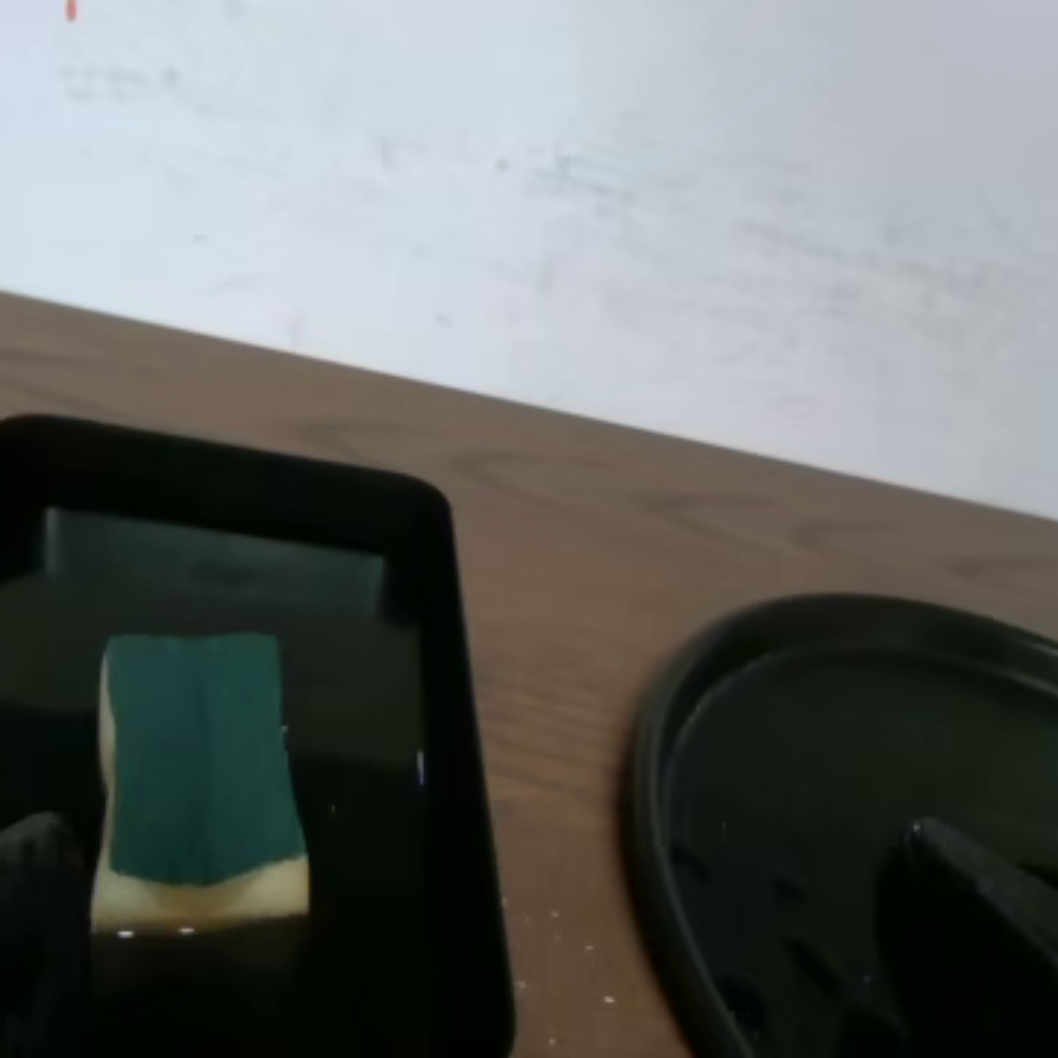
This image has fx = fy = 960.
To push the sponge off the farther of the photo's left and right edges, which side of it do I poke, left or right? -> left
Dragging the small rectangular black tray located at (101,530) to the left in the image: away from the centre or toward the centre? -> away from the centre
